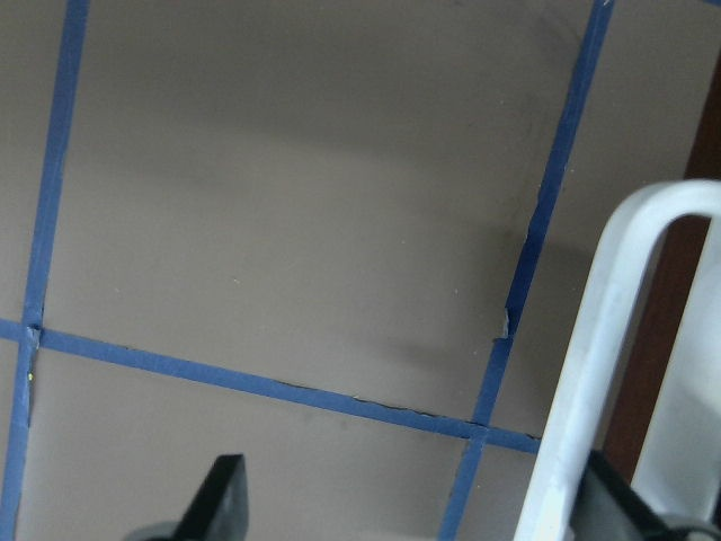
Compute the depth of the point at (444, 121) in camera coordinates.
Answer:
~25.7 cm.
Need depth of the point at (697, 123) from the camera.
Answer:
~26.2 cm.
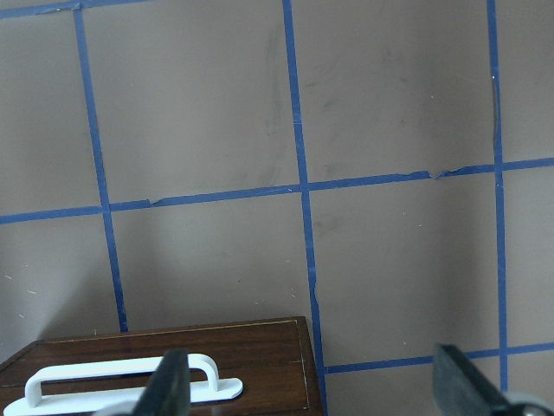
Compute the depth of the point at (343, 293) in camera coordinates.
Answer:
~50.9 cm.
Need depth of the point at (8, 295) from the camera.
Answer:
~50.4 cm.
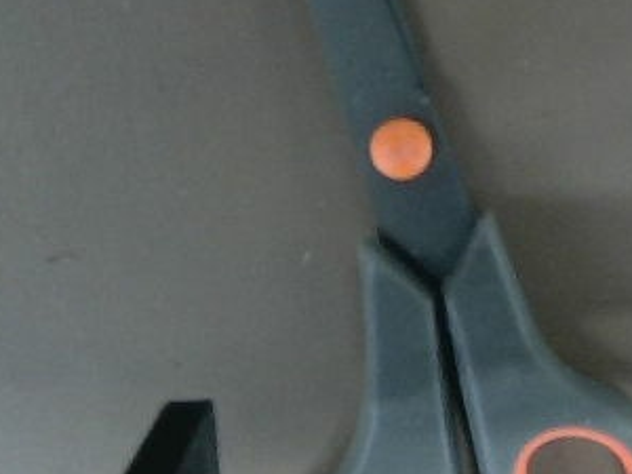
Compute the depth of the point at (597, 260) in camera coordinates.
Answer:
~17.6 cm.
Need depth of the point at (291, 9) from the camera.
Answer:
~16.8 cm.
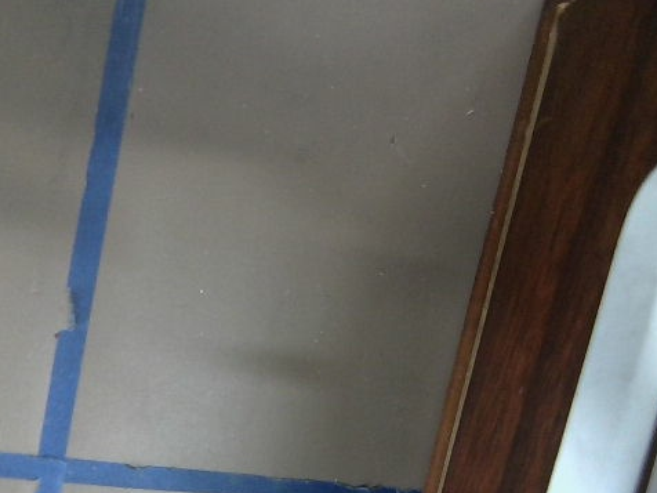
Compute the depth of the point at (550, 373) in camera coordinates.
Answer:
~22.7 cm.
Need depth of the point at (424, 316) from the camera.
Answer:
~27.9 cm.
